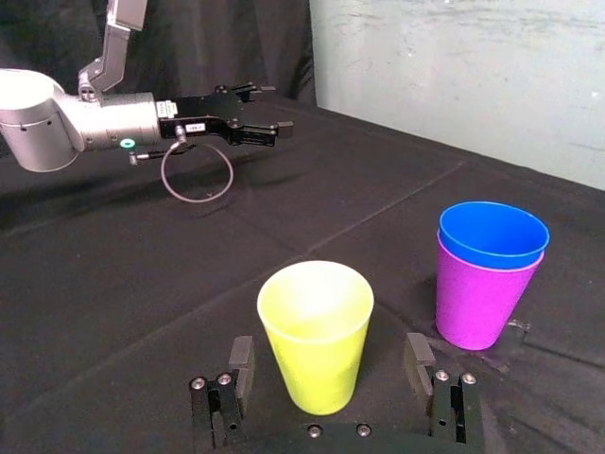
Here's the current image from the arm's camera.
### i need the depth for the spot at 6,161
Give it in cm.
62.9 centimetres

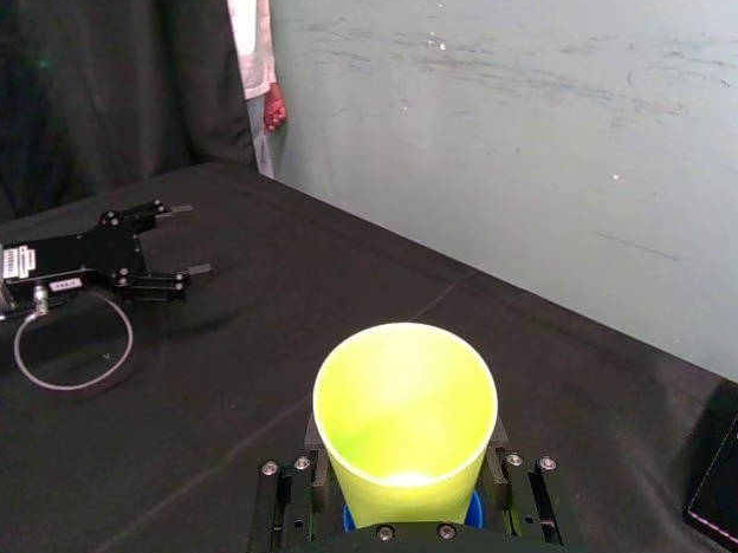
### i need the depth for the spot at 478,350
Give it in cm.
42.8 centimetres

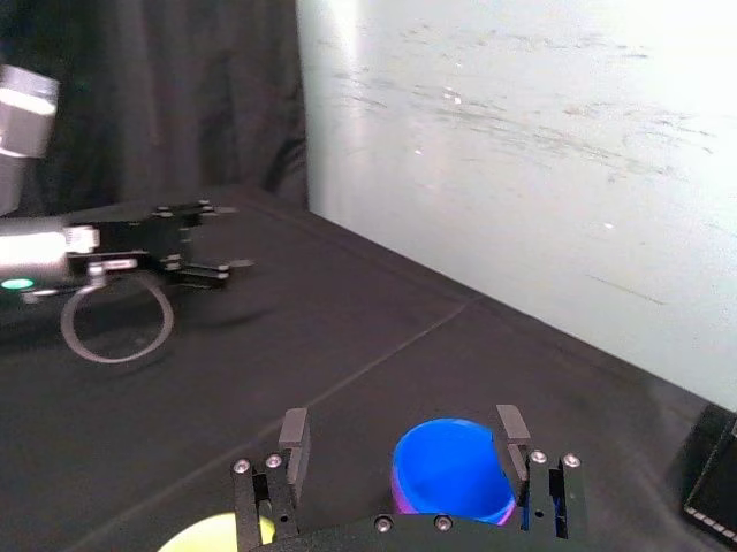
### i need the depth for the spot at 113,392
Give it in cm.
39.0 centimetres

